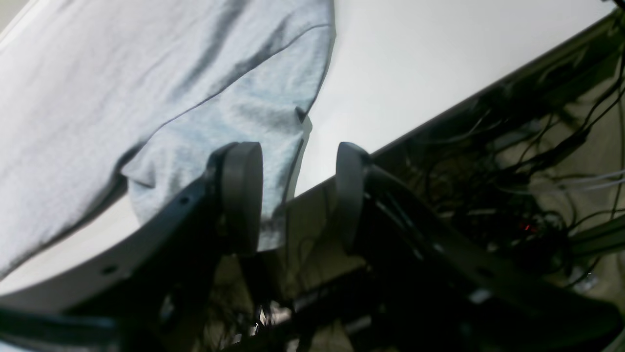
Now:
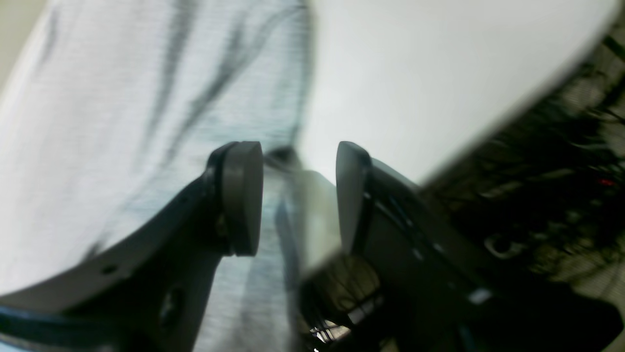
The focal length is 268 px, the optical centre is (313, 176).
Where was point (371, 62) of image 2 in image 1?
[379, 73]
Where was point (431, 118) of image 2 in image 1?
[408, 115]
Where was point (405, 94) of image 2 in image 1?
[396, 97]
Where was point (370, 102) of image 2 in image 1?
[373, 97]
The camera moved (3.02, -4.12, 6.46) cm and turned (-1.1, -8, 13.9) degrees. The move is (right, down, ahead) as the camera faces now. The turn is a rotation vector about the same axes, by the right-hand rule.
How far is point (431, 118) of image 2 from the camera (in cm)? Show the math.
In image 1: (408, 115)
Lens distortion: small
Corrected for the turn = (408, 115) rotated by (1.1, 8, -13.9) degrees = (433, 79)
Parallax in y = 79 − 118 = -39 px
Pixels from centre = 79 − 176 = -97 px
Depth = (focal length × move down − pixels from centre × move ahead) / parallax = (268 × (-4.12) − (-97) × 6.46) / (-39) = (-1104.16 − (-626.62)) / (-39) = -477.54 / (-39) = 12.2 cm
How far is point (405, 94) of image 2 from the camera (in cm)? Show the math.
In image 1: (396, 97)
Lens distortion: small
Corrected for the turn = (396, 97) rotated by (1.1, 8, -13.9) degrees = (416, 64)
Parallax in y = 64 − 94 = -30 px
Pixels from centre = 64 − 176 = -112 px
Depth = (focal length × move down − pixels from centre × move ahead) / parallax = (268 × (-4.12) − (-112) × 6.46) / (-30) = (-1104.16 − (-723.52)) / (-30) = -380.64 / (-30) = 12.7 cm
